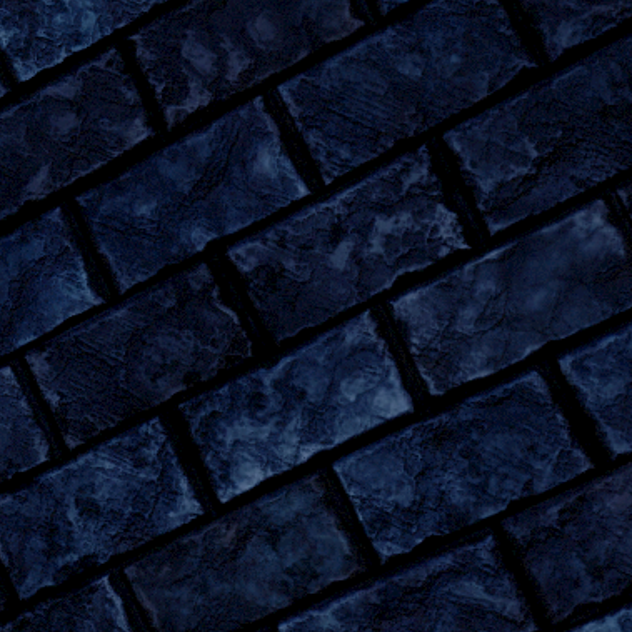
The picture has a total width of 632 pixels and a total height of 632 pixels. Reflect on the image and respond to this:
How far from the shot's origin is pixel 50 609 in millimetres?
851

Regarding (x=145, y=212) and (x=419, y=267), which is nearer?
(x=419, y=267)

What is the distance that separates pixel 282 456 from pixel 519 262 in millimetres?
466

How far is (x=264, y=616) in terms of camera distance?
2.65 ft

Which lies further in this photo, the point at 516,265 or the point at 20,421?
the point at 20,421

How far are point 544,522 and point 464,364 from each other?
0.87ft

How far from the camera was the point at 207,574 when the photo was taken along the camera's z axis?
82 cm

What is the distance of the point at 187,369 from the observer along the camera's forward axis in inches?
33.5

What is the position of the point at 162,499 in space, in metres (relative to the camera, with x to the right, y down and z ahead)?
(-0.24, 0.30, 0.84)

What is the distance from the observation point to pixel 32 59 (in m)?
0.92

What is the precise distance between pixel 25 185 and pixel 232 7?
1.43ft

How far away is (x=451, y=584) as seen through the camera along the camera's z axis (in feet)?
2.54

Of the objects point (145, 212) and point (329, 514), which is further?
point (145, 212)

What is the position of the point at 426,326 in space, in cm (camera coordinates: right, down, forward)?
(17, 2, 81)

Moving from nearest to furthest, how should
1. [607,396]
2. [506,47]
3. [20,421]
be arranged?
1. [607,396]
2. [506,47]
3. [20,421]

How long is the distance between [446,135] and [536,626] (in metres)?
0.75

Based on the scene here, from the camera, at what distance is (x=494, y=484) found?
0.78m

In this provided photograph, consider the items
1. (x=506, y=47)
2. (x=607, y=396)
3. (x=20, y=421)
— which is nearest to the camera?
(x=607, y=396)

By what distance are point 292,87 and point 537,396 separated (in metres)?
0.60

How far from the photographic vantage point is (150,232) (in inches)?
34.4

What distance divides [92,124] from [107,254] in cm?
21

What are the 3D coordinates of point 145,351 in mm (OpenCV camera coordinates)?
(-270, 59, 861)

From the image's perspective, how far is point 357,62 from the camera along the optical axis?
33.5 inches
